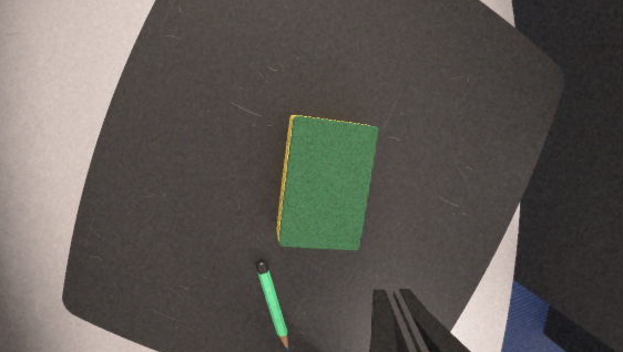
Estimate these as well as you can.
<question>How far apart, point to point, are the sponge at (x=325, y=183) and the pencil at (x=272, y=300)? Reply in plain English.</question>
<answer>The actual distance between the sponge at (x=325, y=183) and the pencil at (x=272, y=300) is close to 11.5 centimeters.</answer>
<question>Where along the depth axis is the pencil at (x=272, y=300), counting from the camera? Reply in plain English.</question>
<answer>Measured from the camera, the pencil at (x=272, y=300) is 28.9 centimeters away.</answer>
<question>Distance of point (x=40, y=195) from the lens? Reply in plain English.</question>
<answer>Point (x=40, y=195) lies at roughly 24.9 centimeters from the camera.</answer>
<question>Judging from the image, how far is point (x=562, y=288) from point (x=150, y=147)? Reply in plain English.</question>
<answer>The distance of point (x=562, y=288) from point (x=150, y=147) is about 76.6 centimeters.</answer>
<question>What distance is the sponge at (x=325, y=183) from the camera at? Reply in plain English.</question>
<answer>The picture puts the sponge at (x=325, y=183) at a depth of 25.5 centimeters.</answer>
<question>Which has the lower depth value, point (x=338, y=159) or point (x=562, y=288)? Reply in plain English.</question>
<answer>Looking at point (x=338, y=159) and point (x=562, y=288), what sits nearer the lens is point (x=338, y=159).</answer>
